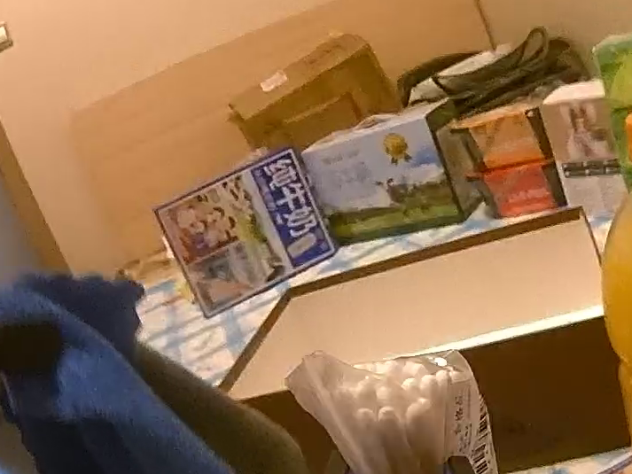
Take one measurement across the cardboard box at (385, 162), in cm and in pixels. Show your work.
True size ≈ 21.7 cm
Opposite edges: (372, 116), (405, 230)
Apparent size = √((405 - 372)² + (230 - 116)²) = 119 px
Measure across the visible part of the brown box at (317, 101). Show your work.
True size ≈ 42.1 cm
Opposite edges: (250, 143), (378, 64)
Apparent size = √((378 - 250)² + (143 - 64)²) = 150 px
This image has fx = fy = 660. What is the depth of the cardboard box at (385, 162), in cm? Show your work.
Depth = focal length · true size / apparent size = 660 · 21.7 / 119 = 120.4 cm
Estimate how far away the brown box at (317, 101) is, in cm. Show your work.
Depth = focal length · true size / apparent size = 660 · 42.1 / 150 = 185.2 cm
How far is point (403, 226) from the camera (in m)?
1.199
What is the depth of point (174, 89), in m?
1.785
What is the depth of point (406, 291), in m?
0.719
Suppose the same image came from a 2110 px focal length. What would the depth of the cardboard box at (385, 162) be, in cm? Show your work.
Depth = focal length · true size / apparent size = 2110 · 21.7 / 119 = 384.8 cm
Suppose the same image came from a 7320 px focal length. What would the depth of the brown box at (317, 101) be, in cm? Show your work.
Depth = focal length · true size / apparent size = 7320 · 42.1 / 150 = 2054.5 cm
